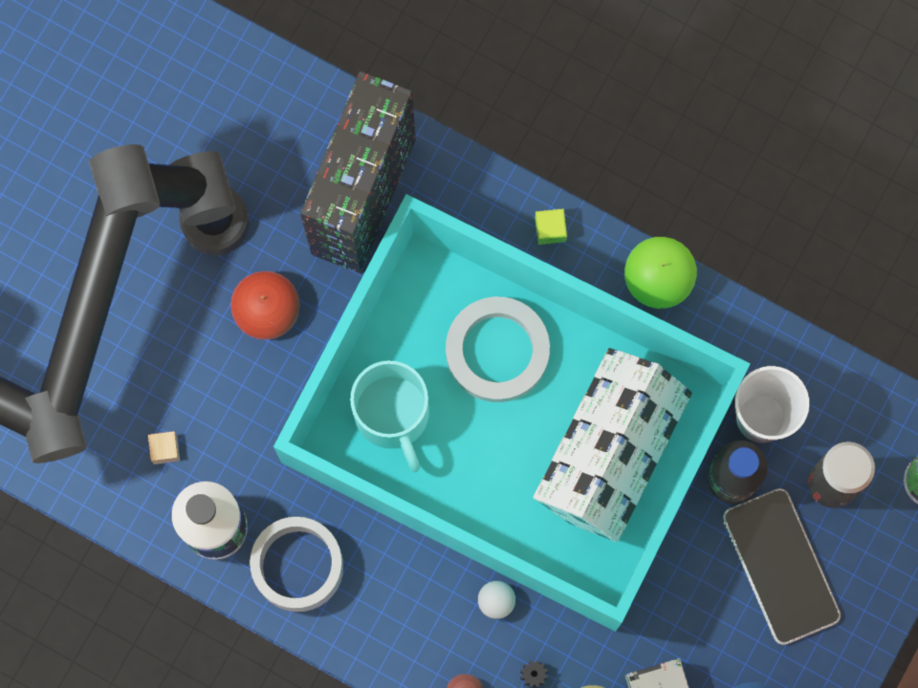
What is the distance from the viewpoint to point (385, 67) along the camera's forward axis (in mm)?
3751

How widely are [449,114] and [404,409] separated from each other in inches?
35.56

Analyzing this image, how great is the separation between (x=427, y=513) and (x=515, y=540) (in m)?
0.15

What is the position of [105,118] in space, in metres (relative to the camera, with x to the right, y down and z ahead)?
(-0.388, -0.248, 2.991)

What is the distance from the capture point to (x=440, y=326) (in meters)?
2.94

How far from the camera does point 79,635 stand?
3612 millimetres

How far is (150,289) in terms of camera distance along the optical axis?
295.6 cm

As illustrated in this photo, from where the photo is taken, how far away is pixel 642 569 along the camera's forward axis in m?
2.78

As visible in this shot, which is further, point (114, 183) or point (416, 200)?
point (416, 200)

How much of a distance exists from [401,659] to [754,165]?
1.12 metres

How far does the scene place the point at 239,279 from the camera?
2.96m

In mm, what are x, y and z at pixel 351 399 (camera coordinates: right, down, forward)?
(-112, 58, 2843)

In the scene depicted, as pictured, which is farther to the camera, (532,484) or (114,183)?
(532,484)

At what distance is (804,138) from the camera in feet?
12.24

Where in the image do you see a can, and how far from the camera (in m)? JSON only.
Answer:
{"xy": [841, 475], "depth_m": 2.782}

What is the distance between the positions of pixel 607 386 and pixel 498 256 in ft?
0.58

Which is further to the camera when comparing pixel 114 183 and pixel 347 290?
pixel 347 290

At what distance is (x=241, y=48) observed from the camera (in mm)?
3005
